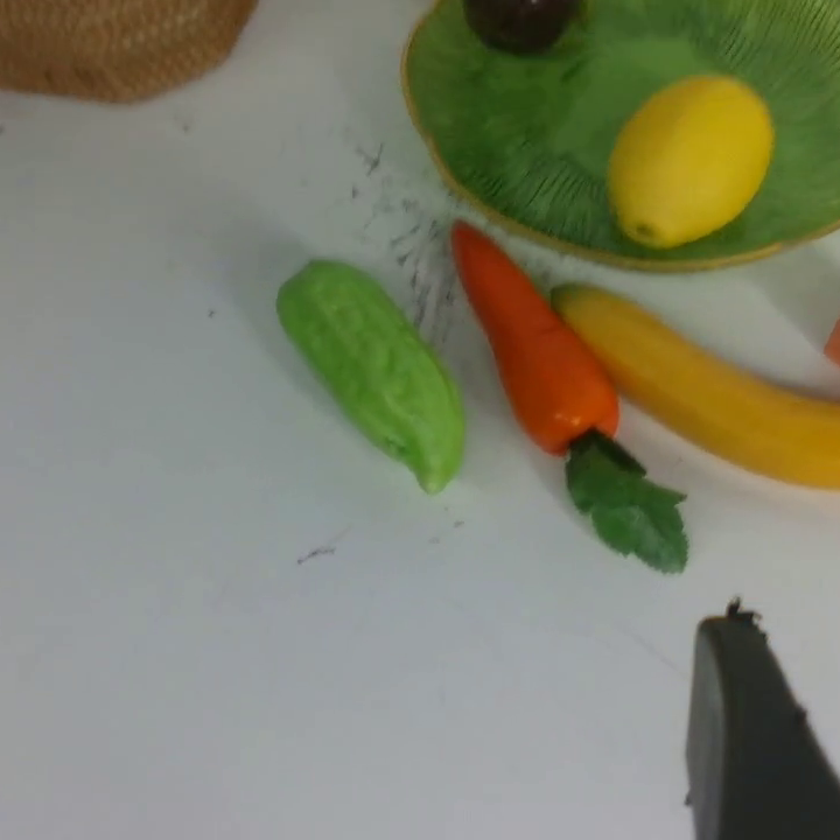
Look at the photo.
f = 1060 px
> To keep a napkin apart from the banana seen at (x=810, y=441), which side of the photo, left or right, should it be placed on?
Left
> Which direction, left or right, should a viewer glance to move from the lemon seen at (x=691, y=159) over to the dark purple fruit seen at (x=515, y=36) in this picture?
Left
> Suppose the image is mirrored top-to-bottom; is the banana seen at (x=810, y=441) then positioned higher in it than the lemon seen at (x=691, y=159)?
Yes
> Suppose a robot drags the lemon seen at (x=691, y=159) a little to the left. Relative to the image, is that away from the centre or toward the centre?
Toward the centre
